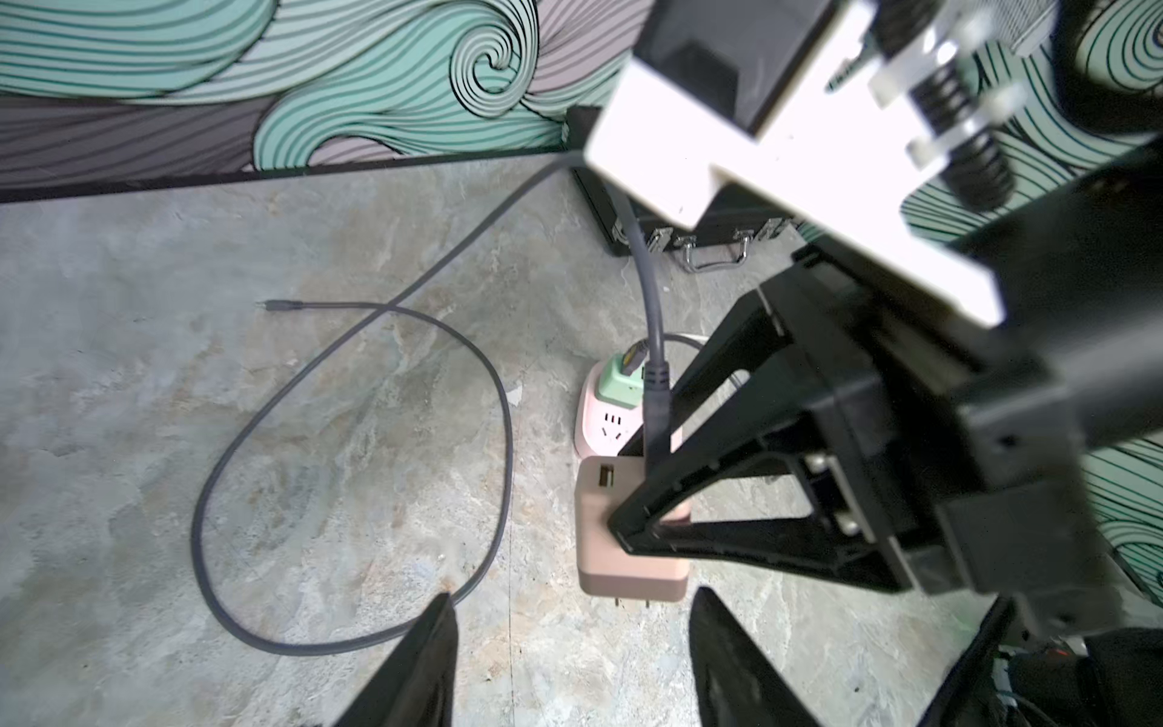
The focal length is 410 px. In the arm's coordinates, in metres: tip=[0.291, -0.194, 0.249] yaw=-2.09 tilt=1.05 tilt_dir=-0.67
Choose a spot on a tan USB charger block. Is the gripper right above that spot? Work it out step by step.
Tan USB charger block: at (615, 574)
Going straight down, the gripper lands at: (486, 632)
Gap right in the picture ≈ 0.028 m
Gap up in the picture ≈ 0.012 m
Picture right, in the arm's axes = (cos(yaw), sin(yaw)) = (cos(-2.09), sin(-2.09)) = (-0.496, -0.868)
Picture up, in the arm's axes = (-sin(yaw), cos(yaw)) = (0.868, -0.496)
Move = gap right × picture right + gap up × picture up = 0.028 × (-0.496, -0.868) + 0.012 × (0.868, -0.496) = (-0.003, -0.030) m
Target = tip + move = (0.291, -0.194) + (-0.003, -0.030) = (0.288, -0.224) m
Distance to move = √((-0.003)² + (-0.030)²) = 0.030 m
Lined up (within 0.02 m)? 0.030 ≥ 0.02, so no
